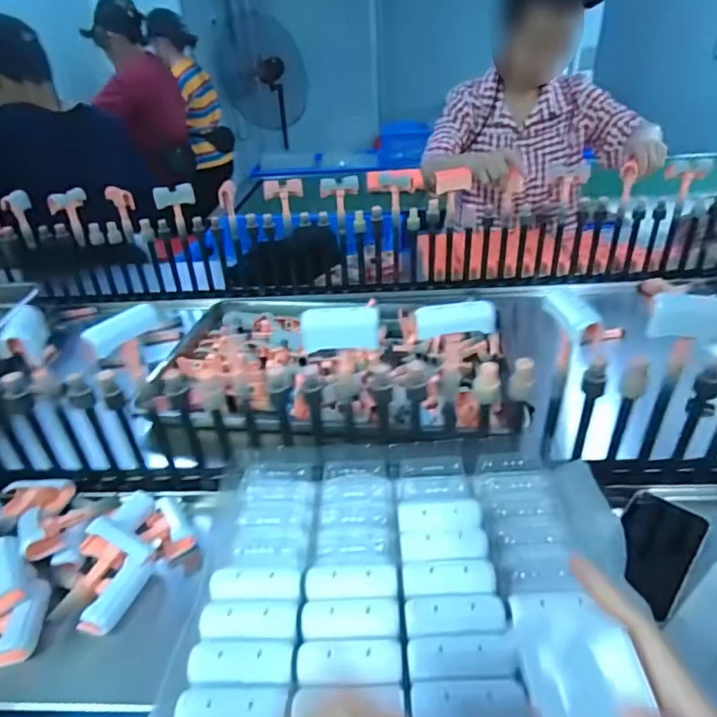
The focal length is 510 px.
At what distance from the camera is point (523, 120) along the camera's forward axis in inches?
52.53

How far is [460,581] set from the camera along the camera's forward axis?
41.9 cm

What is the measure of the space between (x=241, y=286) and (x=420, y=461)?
2.563ft

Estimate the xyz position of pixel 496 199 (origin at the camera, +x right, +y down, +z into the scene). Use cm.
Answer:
(28.8, -33.3, 106.8)

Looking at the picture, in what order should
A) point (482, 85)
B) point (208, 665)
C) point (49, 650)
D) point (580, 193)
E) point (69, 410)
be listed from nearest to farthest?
point (208, 665)
point (49, 650)
point (69, 410)
point (580, 193)
point (482, 85)

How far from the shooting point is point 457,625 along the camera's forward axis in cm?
38.9

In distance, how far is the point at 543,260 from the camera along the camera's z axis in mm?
1148

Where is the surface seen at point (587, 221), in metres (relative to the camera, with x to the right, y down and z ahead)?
(0.491, -0.293, 1.094)

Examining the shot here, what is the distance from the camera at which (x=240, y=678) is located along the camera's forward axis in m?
0.364

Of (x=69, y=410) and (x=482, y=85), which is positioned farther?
(x=482, y=85)

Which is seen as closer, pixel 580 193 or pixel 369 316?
pixel 369 316

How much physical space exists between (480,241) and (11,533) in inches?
38.21

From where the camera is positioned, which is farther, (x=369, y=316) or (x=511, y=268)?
(x=511, y=268)

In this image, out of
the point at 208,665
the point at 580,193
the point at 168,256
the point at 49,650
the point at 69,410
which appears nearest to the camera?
the point at 208,665

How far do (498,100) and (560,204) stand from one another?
0.431m

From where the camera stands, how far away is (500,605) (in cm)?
39.9

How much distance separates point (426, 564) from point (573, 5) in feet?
4.193

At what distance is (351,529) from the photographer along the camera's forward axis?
0.508 metres

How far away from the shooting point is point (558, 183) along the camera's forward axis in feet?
3.478

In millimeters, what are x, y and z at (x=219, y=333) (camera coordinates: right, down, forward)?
(-277, -49, 1021)

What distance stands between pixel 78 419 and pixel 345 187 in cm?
68.8

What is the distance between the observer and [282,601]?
416 millimetres

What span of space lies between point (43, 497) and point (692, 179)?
4.121ft
